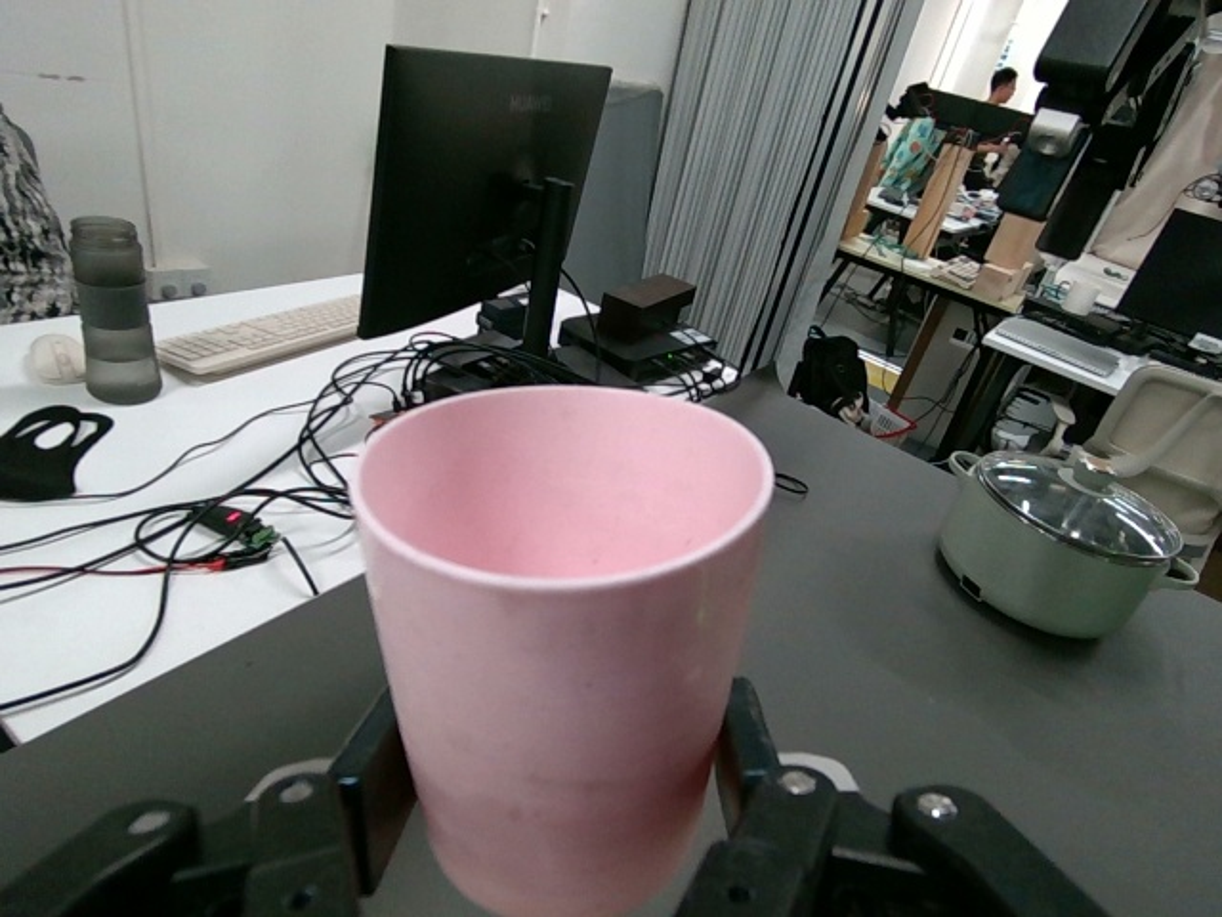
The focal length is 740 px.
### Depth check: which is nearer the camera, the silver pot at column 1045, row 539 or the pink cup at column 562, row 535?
pink cup

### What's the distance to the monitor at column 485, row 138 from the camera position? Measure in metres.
0.892

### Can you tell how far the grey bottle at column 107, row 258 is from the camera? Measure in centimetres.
82.7

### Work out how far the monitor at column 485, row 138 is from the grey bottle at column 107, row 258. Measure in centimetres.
45.1

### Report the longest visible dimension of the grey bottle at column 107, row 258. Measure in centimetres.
22.2

